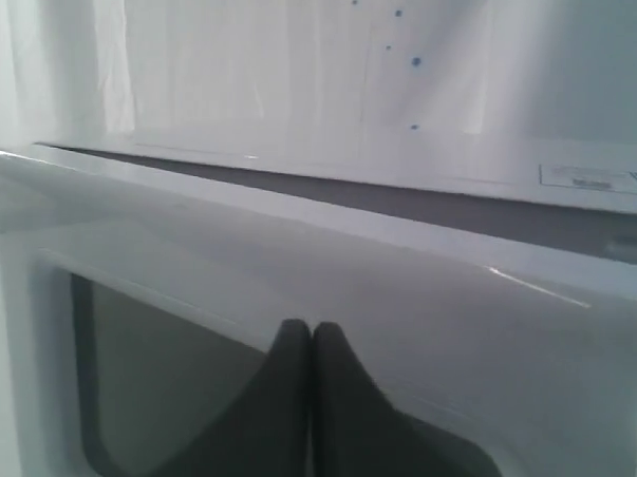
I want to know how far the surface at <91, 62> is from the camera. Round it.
approx. 27 in
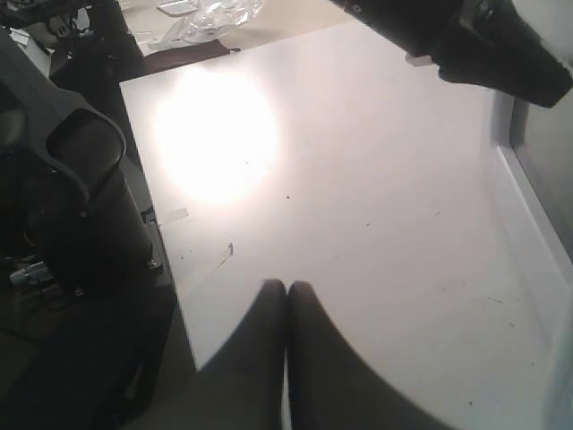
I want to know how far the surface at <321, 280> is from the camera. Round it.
approx. 17 in
